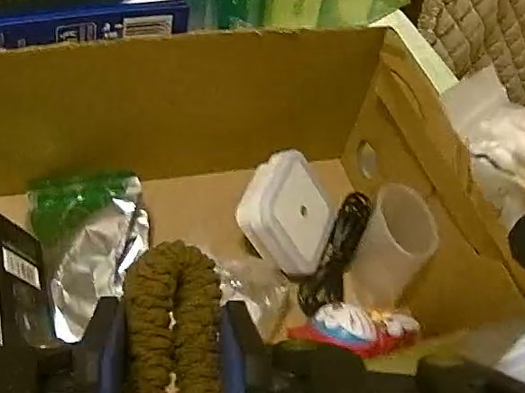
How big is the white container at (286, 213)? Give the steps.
Real span ≈ 6.9 cm
Edges: (256, 171), (320, 257)
Apparent span = √((320 - 256)² + (257 - 171)²) = 107 px
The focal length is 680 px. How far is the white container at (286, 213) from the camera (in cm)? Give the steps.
Depth = focal length × real span / apparent span = 680 × 6.9 / 107 = 43.9 cm
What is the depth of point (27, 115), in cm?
39.8
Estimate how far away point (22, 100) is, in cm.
38.9
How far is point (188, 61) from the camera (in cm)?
39.8
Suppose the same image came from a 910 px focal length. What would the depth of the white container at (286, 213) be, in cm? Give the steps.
Depth = focal length × real span / apparent span = 910 × 6.9 / 107 = 58.7 cm
